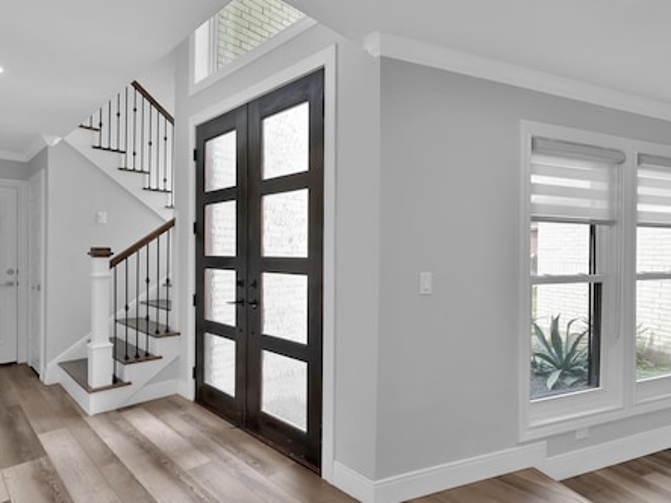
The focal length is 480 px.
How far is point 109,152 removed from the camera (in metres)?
5.02

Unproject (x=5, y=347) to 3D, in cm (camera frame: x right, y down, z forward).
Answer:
(-353, 103, 520)

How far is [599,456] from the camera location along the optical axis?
10.2 ft

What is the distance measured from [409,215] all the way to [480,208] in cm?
48

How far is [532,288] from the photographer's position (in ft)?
9.68

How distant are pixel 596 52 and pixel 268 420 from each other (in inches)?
112

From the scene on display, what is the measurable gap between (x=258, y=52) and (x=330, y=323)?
188 centimetres

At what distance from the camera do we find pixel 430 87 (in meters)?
2.49

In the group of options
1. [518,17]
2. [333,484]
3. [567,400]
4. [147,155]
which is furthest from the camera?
[147,155]

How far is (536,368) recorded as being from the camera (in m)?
3.01

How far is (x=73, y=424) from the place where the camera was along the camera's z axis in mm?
3467

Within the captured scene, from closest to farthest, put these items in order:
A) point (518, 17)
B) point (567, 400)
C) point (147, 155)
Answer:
1. point (518, 17)
2. point (567, 400)
3. point (147, 155)

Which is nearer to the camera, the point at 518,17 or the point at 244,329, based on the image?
the point at 518,17

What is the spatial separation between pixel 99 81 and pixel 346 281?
204cm

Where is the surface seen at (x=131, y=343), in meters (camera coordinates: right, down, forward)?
(-1.97, 0.89, 4.68)

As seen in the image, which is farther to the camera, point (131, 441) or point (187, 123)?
point (187, 123)

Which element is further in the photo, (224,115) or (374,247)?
(224,115)

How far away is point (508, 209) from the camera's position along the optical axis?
273 cm

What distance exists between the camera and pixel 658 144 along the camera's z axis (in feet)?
11.0

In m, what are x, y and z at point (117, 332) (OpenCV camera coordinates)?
(-2.22, 0.83, 4.94)

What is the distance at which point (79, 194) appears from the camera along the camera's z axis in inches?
191

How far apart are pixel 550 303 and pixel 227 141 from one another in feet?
8.33

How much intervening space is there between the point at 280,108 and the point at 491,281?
1.64m
